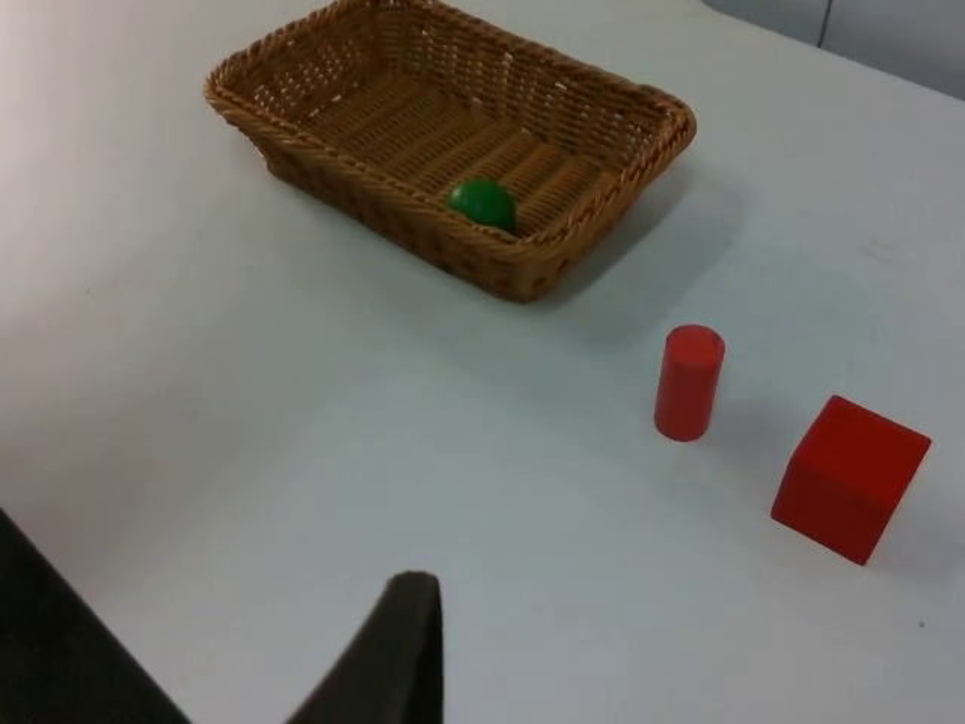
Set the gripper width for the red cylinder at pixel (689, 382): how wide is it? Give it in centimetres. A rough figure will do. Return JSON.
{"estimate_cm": 3}

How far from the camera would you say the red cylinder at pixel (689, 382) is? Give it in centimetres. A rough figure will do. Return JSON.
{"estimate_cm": 45}

